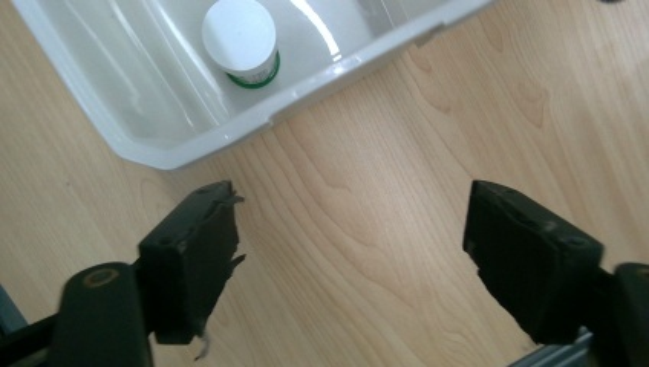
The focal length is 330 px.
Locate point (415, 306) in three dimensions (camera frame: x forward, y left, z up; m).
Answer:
(0.269, -0.075, -0.099)

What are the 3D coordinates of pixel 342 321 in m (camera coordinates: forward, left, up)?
(0.265, -0.015, -0.110)

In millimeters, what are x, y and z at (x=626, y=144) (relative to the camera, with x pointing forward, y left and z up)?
(271, -250, 33)

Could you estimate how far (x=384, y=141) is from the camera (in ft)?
0.833

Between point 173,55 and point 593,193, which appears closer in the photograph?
point 173,55

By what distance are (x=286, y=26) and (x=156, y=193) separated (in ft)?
0.507

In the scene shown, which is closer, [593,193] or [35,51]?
[35,51]

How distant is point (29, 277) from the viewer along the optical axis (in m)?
0.242

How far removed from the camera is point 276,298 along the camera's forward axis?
0.849ft

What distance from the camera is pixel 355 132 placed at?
25.2cm

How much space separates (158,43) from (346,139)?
0.493 feet

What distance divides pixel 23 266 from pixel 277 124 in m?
0.212

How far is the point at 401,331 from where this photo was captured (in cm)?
27.0

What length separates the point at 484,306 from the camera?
10.81 inches

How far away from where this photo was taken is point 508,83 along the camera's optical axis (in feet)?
0.846

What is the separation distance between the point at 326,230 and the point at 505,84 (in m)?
0.180

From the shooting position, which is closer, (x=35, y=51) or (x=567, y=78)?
(x=35, y=51)

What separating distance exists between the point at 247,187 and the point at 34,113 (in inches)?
6.14

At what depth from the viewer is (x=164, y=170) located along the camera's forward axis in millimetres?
242

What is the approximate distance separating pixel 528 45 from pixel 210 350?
1.130 feet

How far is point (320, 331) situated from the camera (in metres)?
0.264
